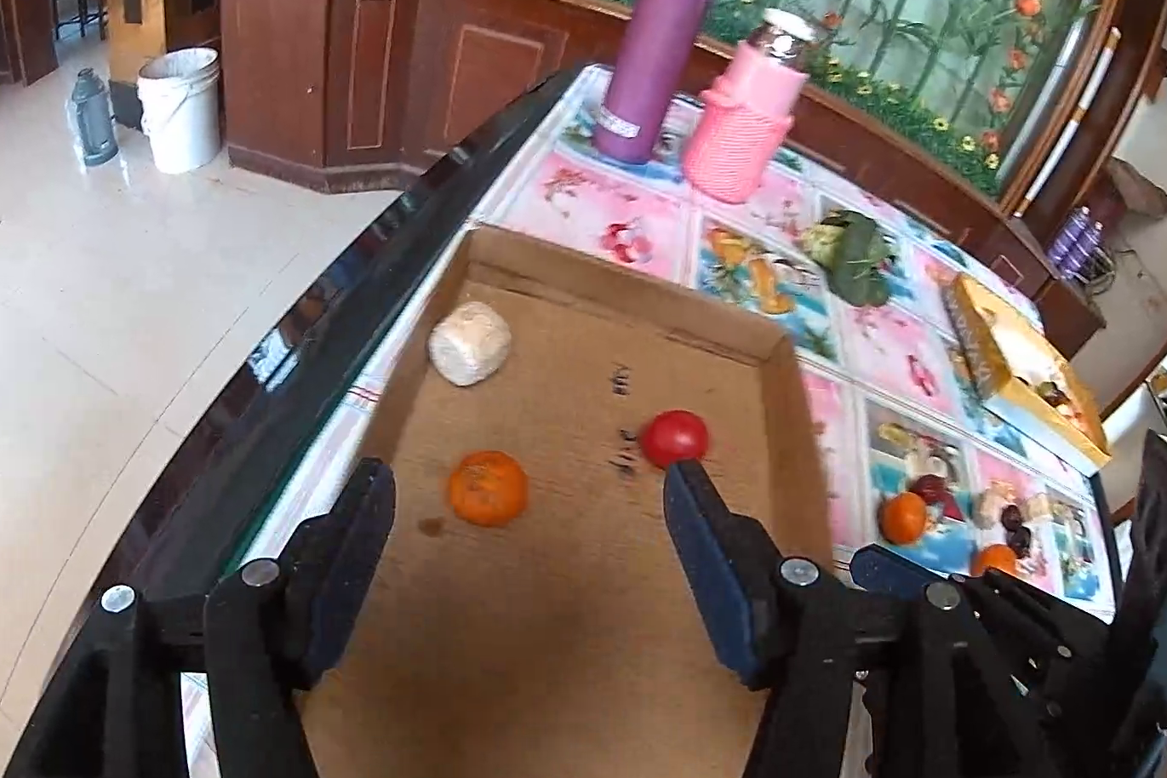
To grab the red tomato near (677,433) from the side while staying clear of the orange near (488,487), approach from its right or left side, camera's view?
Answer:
Right
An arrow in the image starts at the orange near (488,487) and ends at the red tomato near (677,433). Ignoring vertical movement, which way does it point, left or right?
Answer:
Right
